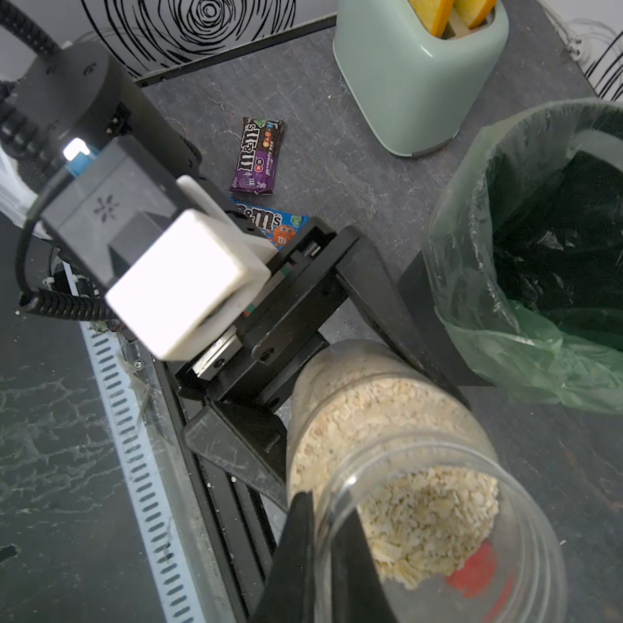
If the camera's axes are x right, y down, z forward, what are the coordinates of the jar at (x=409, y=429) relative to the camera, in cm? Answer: 2.6, 3.3, 10.2
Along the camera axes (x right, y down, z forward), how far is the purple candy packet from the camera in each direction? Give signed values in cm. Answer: -8.8, -24.1, 50.3
